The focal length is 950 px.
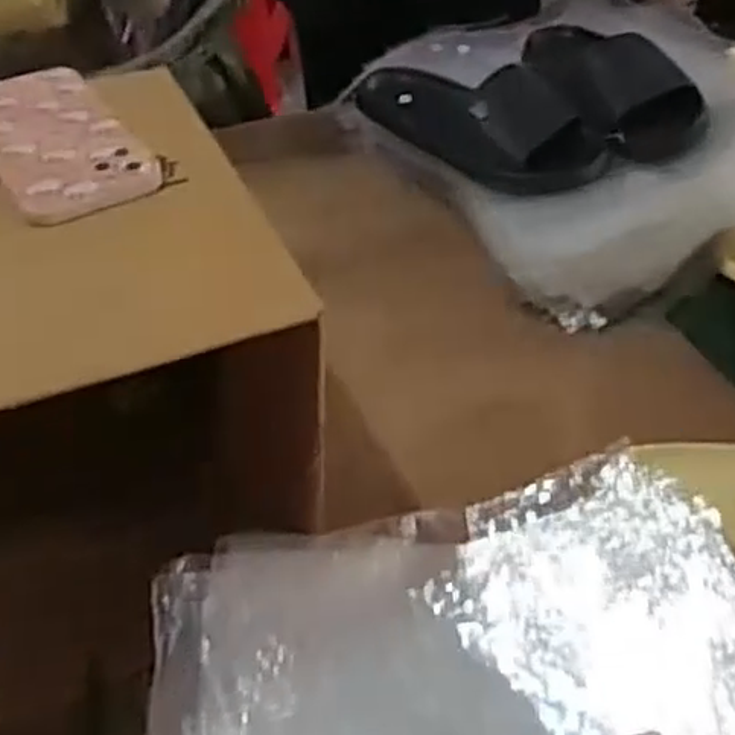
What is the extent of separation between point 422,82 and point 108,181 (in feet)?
1.767

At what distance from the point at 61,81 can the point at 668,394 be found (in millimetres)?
531

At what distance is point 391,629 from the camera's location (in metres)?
0.588

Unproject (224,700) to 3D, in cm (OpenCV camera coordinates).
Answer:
(-7.8, 17.3, 55.3)

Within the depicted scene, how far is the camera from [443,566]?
2.031ft

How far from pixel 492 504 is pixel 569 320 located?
236mm

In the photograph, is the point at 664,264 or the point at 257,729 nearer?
the point at 257,729

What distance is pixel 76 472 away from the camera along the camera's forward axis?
74.5cm

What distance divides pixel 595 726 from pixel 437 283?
1.367 ft

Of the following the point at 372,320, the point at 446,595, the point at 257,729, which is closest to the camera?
the point at 257,729

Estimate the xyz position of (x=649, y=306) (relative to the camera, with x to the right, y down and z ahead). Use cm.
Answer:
(24.4, -5.7, 83.4)

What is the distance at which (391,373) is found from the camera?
86.0cm

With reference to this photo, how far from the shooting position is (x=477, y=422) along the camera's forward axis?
84.0 cm

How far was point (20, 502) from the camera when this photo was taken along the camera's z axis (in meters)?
0.716

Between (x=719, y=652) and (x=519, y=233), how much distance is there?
419 millimetres

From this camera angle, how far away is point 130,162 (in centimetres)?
54.2

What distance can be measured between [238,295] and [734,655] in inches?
13.18

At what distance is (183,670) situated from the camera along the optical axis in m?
0.559

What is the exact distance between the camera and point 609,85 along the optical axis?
0.934m

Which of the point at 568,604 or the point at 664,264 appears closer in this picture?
the point at 568,604

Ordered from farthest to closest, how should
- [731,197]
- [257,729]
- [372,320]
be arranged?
[372,320]
[731,197]
[257,729]

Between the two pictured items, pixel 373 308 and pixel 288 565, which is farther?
pixel 373 308

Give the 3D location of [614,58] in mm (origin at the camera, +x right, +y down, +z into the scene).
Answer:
(259, -326, 960)
